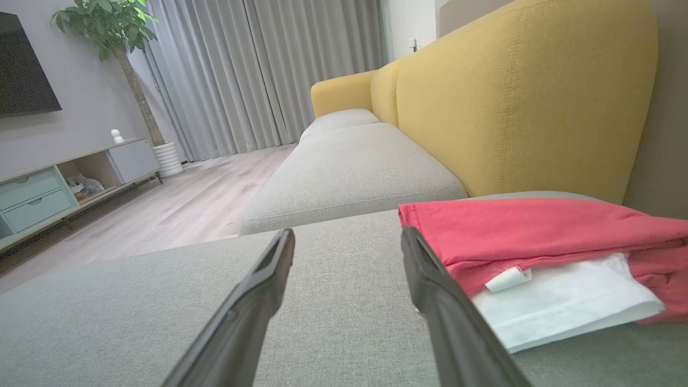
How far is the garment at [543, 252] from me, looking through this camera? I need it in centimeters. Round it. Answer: 20 centimeters
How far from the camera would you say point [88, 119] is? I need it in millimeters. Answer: 2396 millimeters
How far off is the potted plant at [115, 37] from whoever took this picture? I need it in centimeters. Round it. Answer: 254 centimeters
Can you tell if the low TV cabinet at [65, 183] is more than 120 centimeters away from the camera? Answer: yep
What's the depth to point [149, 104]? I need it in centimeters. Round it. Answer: 315 centimeters
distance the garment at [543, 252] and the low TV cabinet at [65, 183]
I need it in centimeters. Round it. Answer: 269 centimeters
